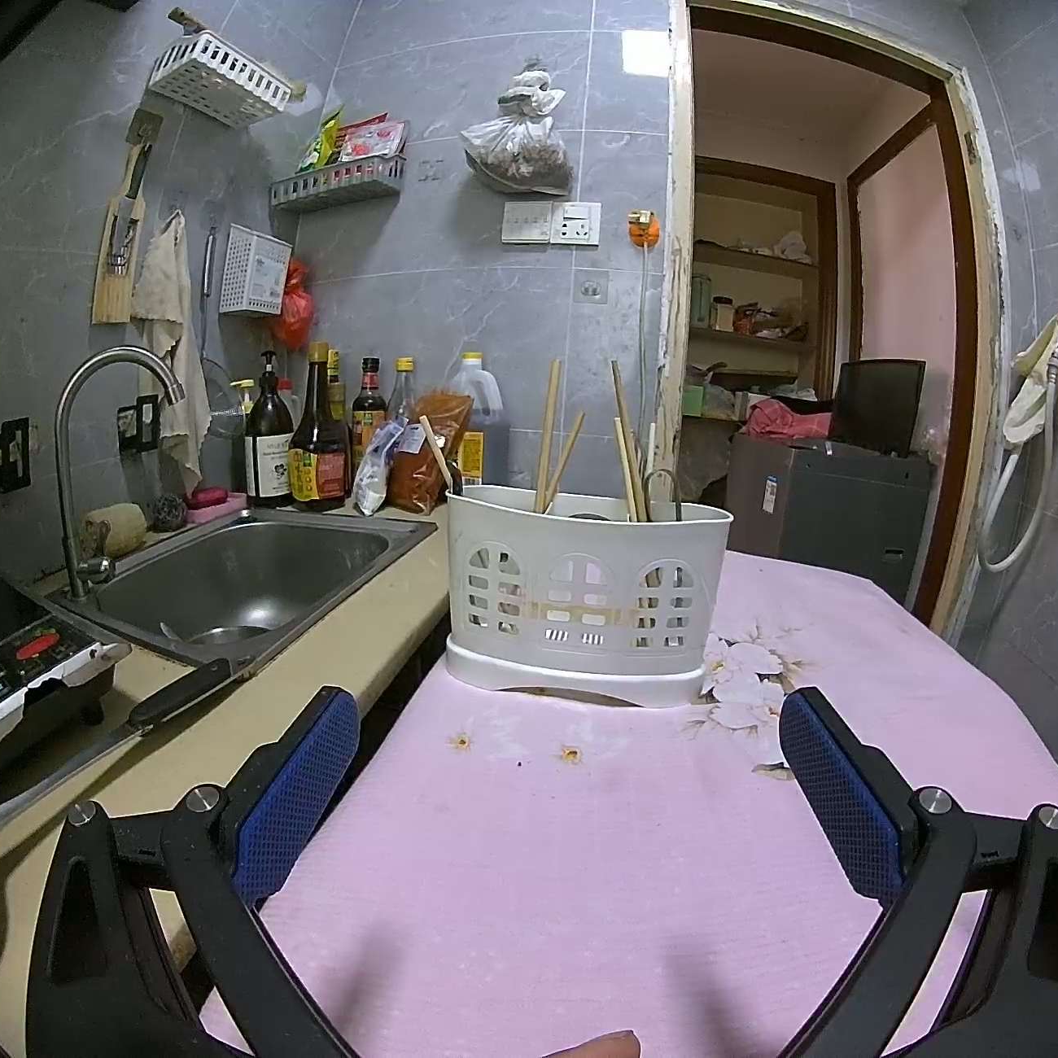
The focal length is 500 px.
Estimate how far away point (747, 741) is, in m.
0.280
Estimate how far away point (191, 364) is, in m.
0.554
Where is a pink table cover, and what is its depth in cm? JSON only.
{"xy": [536, 876], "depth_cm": 18.6}
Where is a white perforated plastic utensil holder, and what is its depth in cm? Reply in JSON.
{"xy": [559, 601], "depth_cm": 30.7}
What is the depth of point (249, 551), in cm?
65.6
